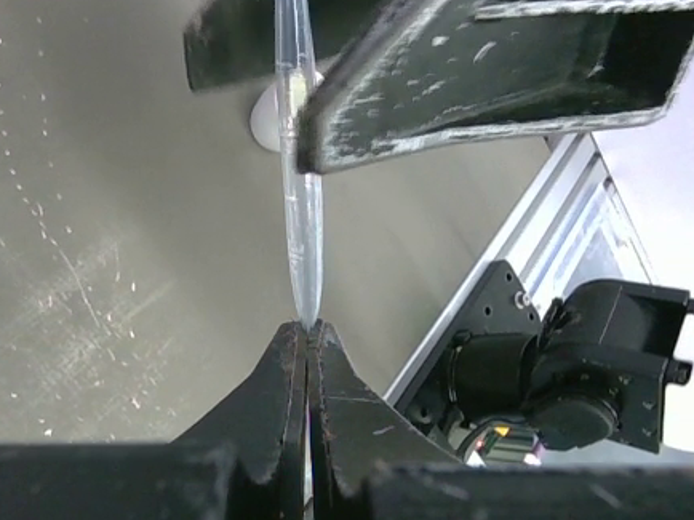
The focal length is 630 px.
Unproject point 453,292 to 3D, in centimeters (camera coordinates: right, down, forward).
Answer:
(7.7, 2.3, 46.3)

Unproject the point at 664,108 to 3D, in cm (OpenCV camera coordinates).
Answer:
(6.5, -3.1, 13.2)

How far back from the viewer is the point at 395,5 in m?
0.10

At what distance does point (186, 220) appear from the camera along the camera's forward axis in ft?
1.05

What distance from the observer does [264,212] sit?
1.166 ft

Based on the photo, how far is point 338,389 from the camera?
9.9cm

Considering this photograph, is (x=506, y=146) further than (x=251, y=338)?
Yes

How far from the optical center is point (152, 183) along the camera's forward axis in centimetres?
31.0

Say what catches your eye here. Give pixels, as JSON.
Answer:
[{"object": "clear rod", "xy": [299, 180]}]

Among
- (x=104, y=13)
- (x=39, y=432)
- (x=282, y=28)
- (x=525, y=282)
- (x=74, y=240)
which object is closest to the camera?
(x=282, y=28)

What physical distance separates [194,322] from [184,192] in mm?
68

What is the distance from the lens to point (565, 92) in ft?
0.43

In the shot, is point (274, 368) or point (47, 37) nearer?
point (274, 368)

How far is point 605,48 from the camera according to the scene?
133 mm

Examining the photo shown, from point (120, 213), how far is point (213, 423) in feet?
0.77

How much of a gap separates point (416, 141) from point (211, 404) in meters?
0.24

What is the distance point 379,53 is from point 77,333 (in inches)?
8.99

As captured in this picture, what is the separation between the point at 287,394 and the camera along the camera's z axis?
0.318 feet
